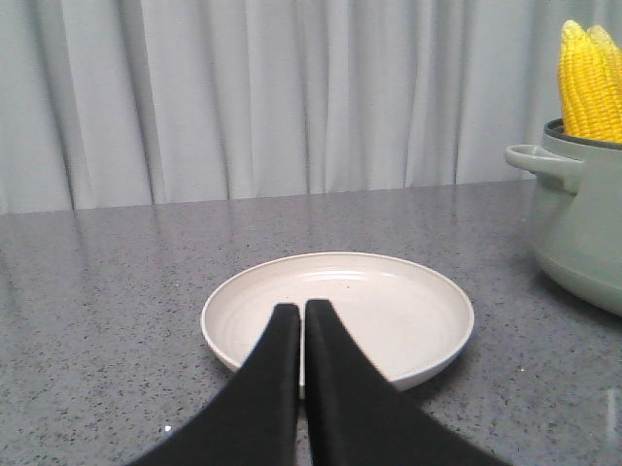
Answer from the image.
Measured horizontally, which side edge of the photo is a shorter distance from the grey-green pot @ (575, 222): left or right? Right
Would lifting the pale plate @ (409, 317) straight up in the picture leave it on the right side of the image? Yes
